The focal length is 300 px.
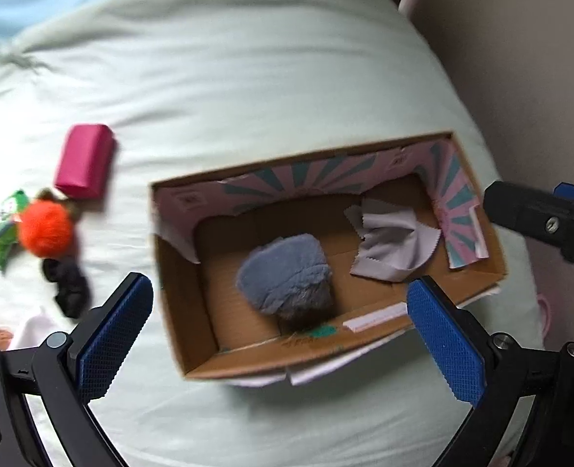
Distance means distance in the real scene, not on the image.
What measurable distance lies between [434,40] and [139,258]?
80.2cm

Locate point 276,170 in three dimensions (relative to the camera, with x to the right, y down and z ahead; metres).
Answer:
(-0.009, -0.058, 0.274)

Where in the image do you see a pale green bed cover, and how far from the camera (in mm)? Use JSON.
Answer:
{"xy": [231, 86], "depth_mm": 388}

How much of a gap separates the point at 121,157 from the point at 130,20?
288mm

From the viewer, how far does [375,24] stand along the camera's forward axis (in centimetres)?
43.6

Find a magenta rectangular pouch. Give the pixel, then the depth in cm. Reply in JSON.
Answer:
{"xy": [84, 160], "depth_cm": 31.3}

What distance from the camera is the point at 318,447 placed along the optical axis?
289mm

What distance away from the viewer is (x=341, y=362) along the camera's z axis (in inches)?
8.99

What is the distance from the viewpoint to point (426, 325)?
97 mm

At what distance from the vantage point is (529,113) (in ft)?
1.356

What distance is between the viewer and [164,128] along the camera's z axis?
368 millimetres

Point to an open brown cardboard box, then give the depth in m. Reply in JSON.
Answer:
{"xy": [182, 284], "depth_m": 0.270}

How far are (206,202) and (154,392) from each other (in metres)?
0.234

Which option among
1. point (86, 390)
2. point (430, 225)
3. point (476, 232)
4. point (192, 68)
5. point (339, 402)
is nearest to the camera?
point (86, 390)

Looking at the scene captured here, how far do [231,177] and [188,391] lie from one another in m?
0.246

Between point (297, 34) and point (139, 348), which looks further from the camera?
point (297, 34)

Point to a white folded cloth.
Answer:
(32,330)

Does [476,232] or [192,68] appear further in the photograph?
[192,68]

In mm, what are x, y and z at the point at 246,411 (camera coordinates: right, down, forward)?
(-45, 204, 299)

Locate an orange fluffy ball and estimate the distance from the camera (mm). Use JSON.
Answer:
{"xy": [45, 228], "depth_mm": 279}

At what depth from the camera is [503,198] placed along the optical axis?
100 millimetres

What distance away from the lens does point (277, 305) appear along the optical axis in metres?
0.260

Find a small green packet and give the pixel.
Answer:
[3, 233]
